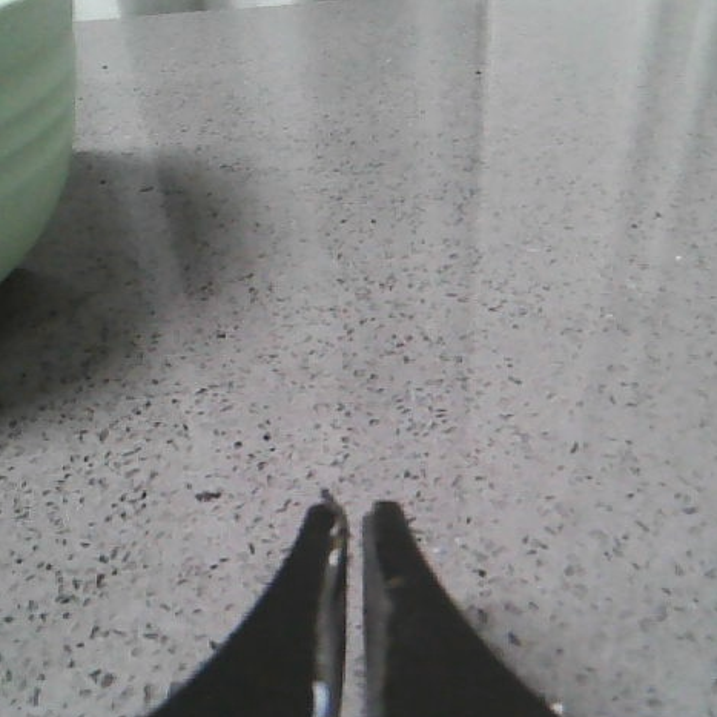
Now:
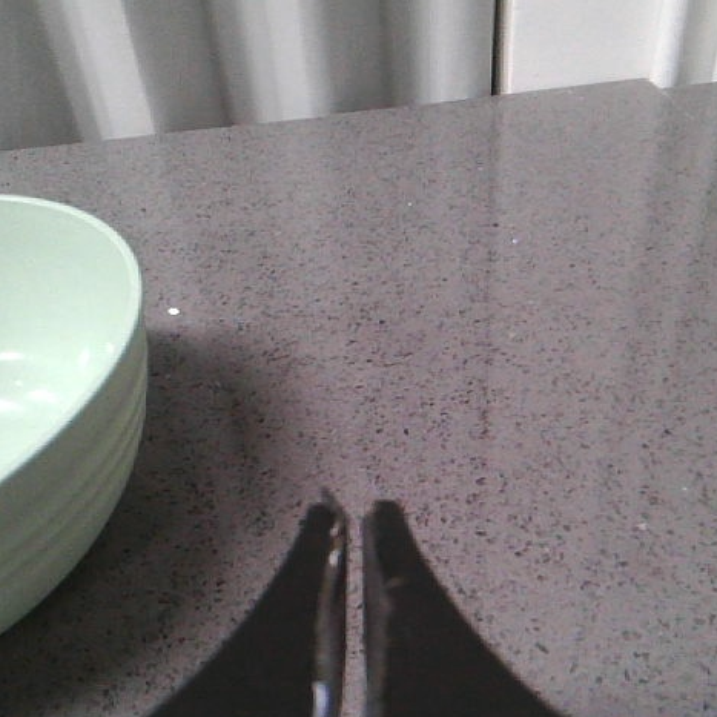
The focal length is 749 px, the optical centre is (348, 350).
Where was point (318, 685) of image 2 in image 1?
on the gripper
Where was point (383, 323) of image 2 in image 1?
[354, 144]
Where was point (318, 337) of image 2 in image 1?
[283, 154]
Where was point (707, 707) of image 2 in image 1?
[706, 423]
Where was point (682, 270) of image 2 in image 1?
[676, 101]
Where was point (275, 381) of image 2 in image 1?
[233, 186]
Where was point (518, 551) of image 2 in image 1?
[492, 307]
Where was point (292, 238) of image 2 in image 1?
[261, 85]
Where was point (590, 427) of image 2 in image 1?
[575, 213]
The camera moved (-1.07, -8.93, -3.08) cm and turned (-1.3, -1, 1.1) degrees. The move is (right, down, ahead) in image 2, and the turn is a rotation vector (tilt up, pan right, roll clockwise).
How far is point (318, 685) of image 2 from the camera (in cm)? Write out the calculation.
Match in image 1: it moves with the camera, so can't triangulate
Estimated depth ≈ 7.0 cm
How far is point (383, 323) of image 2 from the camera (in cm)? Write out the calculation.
Match in image 1: (354, 144)
Lens distortion: small
Corrected for the turn = (354, 144) rotated by (1.3, 1, -1.1) degrees = (363, 125)
Shift in y = 125 - 323 = -198 px
Pixels from centre = 125 - 350 = -225 px
Depth = (focal length · move down - pixels from centre · move ahead) / shift = (749 · (-8.93) - (-225) · (-3.08)) / (-198) = (-6688.57 - 693) / (-198) = -7381.57 / (-198) = 37.3 cm
